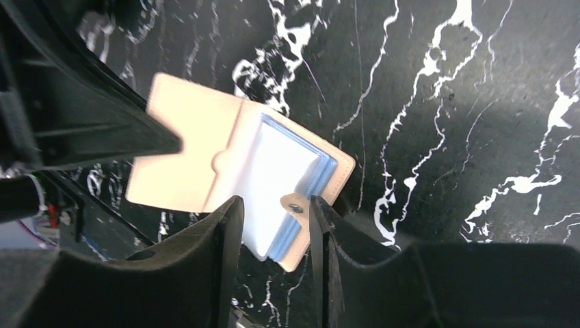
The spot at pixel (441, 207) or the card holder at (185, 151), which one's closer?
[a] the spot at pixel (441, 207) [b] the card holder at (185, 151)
[a]
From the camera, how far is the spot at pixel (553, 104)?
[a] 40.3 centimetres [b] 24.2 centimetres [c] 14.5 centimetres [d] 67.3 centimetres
[c]
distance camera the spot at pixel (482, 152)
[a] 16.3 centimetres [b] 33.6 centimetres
[a]
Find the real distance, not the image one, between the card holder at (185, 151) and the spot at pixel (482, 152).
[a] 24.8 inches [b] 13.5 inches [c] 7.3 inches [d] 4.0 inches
[c]
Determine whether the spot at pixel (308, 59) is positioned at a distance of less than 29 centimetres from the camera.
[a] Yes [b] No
[a]
